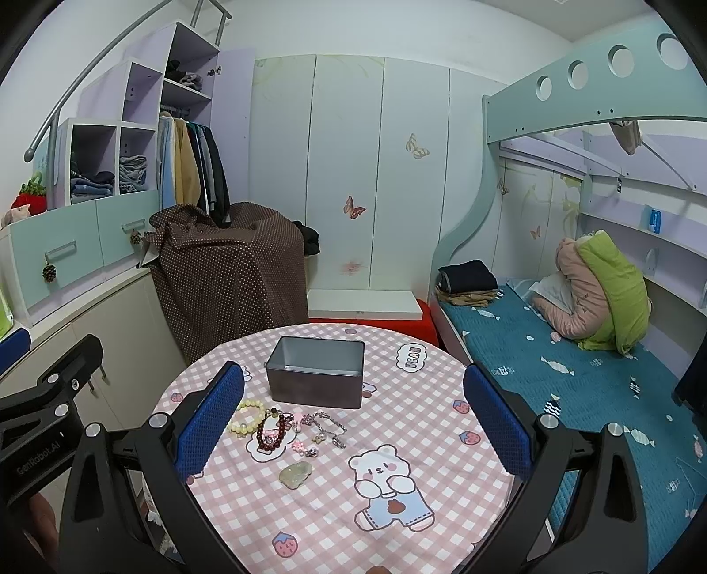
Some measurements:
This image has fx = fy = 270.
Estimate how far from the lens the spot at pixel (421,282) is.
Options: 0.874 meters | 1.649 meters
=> 1.649 meters
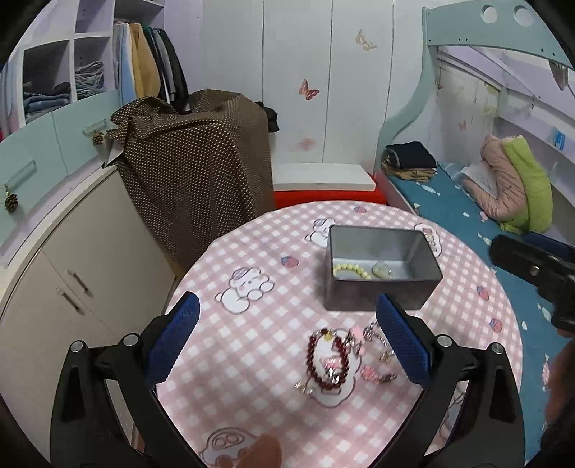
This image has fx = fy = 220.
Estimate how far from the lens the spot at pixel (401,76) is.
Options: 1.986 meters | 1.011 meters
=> 1.011 meters
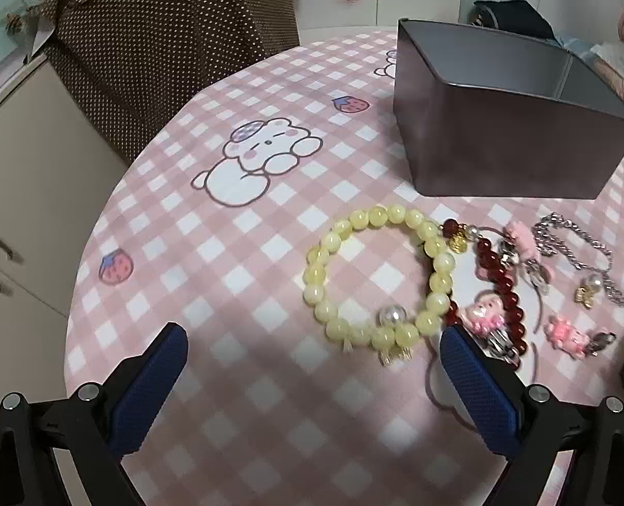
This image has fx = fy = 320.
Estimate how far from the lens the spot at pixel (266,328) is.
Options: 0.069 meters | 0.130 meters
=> 0.130 meters
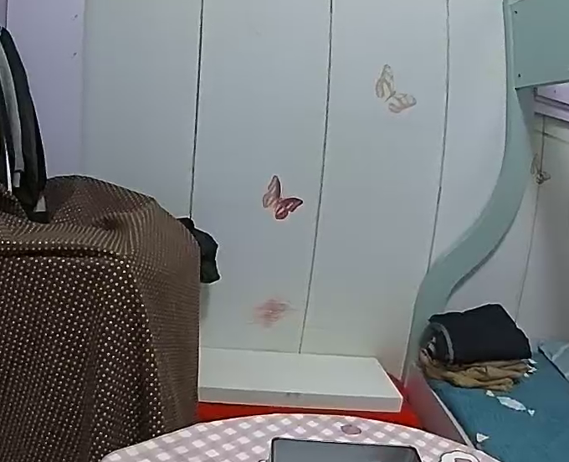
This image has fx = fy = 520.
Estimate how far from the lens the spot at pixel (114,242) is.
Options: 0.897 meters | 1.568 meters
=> 0.897 meters
